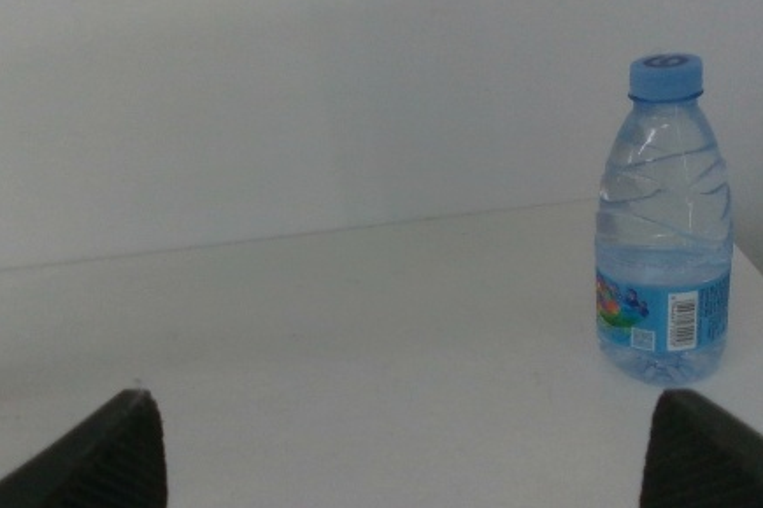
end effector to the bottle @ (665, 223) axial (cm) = 26
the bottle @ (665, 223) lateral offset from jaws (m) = right 0.14
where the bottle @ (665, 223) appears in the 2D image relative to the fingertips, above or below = above
